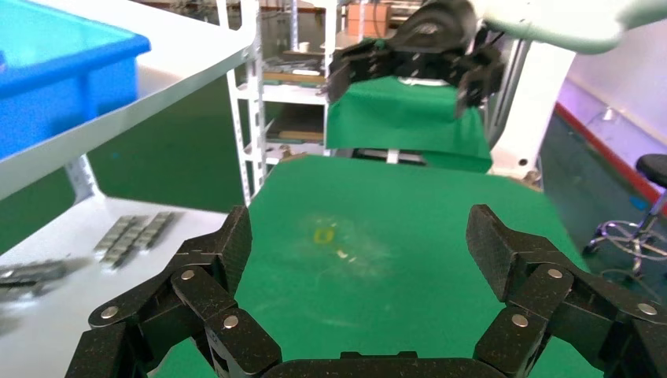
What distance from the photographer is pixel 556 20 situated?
0.534 m

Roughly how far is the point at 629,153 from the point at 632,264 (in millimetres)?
1301

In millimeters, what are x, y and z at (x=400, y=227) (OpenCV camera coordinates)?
(128, 66, 661)

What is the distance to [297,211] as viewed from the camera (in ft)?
2.240

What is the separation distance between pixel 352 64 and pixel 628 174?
3355 mm

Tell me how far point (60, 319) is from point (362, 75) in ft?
2.035

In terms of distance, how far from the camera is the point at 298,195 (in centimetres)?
72.7

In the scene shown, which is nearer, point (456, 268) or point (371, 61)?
point (371, 61)

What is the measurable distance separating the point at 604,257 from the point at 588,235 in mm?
184

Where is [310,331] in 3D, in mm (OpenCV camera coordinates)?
(-33, 189, 465)

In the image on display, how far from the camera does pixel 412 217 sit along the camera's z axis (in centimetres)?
68.8

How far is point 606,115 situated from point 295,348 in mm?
3783

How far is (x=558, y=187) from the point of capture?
8.527 ft

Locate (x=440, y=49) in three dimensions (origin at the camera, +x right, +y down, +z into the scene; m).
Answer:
(0.107, -0.144, 0.342)

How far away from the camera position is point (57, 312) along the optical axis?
0.573m

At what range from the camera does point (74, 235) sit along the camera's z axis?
2.401 feet

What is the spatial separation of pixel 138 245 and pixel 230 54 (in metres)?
0.440

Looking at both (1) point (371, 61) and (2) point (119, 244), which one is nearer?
(1) point (371, 61)

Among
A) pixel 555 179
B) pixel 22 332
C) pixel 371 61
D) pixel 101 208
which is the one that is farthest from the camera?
pixel 555 179

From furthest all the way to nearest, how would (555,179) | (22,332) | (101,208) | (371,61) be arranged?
1. (555,179)
2. (101,208)
3. (22,332)
4. (371,61)

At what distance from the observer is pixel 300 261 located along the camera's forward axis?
57.1cm

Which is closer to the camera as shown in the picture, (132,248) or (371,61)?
(371,61)

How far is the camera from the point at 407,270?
1.866ft
